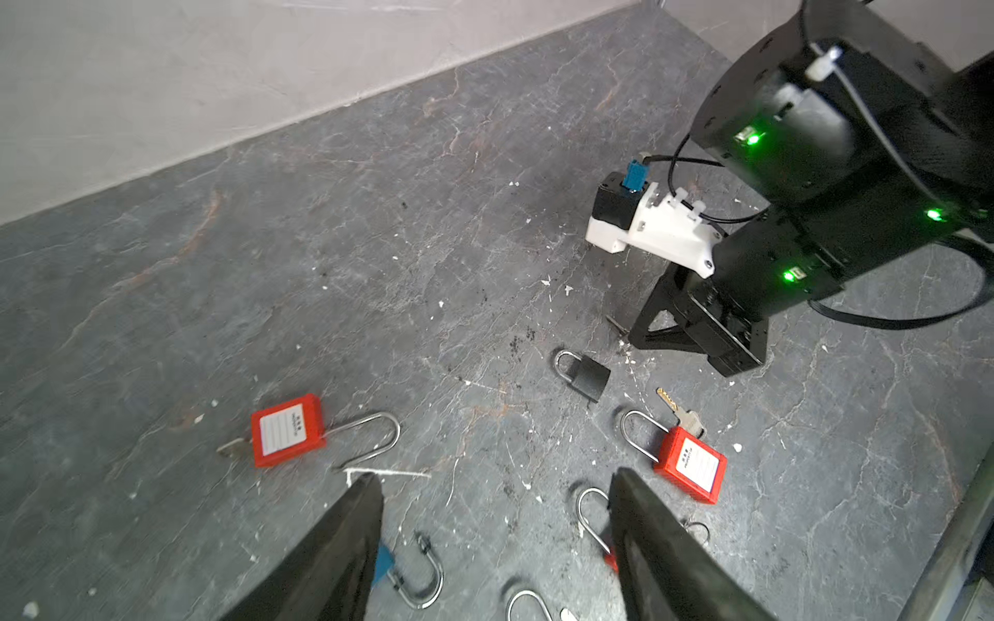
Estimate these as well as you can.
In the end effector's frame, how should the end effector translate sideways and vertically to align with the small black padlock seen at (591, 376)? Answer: right 0.091 m; down 0.119 m
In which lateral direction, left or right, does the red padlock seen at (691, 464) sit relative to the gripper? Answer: right
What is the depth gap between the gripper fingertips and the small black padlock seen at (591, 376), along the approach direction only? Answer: 0.192 m
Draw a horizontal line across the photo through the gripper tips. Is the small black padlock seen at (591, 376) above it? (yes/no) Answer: yes
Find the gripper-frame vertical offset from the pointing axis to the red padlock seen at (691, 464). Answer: down 0.158 m
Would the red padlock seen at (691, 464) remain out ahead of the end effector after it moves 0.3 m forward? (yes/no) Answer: no
